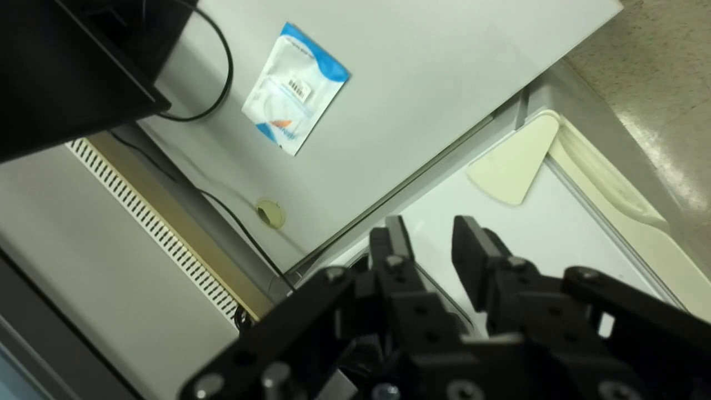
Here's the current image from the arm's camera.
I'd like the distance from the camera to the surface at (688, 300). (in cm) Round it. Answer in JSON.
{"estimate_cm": 47}
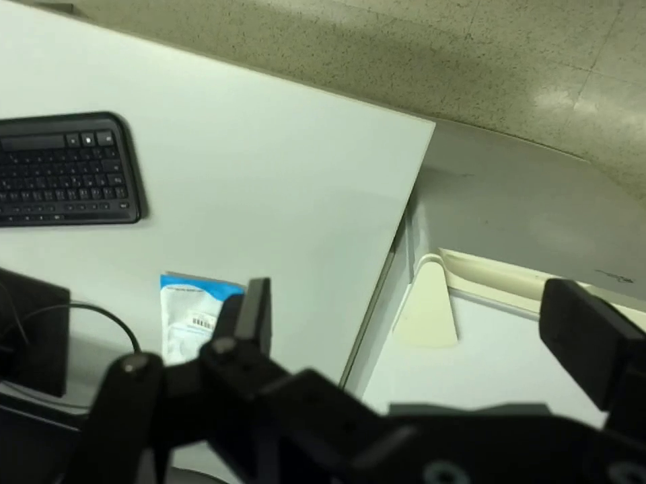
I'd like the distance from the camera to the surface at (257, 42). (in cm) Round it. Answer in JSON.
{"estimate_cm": 139}
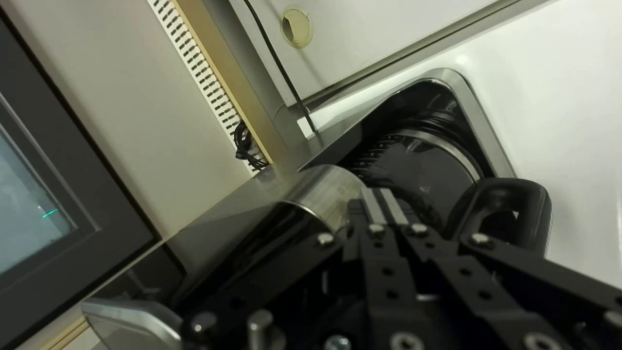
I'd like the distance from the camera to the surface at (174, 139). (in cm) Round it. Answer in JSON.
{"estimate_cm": 58}
